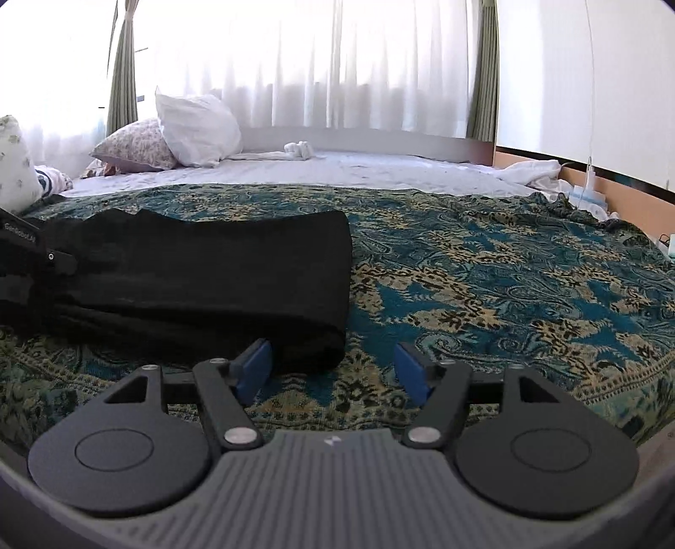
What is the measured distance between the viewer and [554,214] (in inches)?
21.17

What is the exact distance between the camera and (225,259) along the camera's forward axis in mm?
237

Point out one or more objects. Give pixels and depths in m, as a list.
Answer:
- paisley bedspread [485,275]: 0.284 m
- black pants [203,279]: 0.206 m

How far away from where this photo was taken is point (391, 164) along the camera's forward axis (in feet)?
3.949

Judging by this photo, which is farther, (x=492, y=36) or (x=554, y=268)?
(x=492, y=36)

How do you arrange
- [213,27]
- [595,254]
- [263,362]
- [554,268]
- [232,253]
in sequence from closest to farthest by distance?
1. [263,362]
2. [232,253]
3. [554,268]
4. [595,254]
5. [213,27]

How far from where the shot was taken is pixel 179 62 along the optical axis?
143.1cm

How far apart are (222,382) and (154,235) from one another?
10.09 inches

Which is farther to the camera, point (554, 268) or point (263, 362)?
point (554, 268)

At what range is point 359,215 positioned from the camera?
0.469 m

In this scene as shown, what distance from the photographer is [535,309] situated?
222 mm

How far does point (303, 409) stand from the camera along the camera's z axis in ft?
0.450

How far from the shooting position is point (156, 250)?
9.74 inches

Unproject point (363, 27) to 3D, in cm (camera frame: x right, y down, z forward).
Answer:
(16.6, -134.6, 138.6)

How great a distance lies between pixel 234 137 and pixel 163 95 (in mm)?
501

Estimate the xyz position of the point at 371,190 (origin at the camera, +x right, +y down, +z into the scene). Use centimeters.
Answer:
(8.3, -16.9, 67.3)

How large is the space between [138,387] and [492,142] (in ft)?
6.180

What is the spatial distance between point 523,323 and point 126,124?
206.5 centimetres
